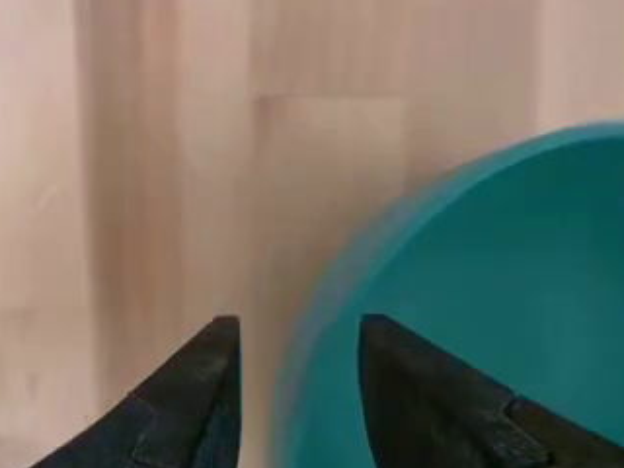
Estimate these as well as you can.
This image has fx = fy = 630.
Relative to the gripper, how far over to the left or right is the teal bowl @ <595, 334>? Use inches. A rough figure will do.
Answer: right by 3 in
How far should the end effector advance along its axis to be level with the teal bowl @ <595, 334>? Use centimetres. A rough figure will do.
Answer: about 6 cm
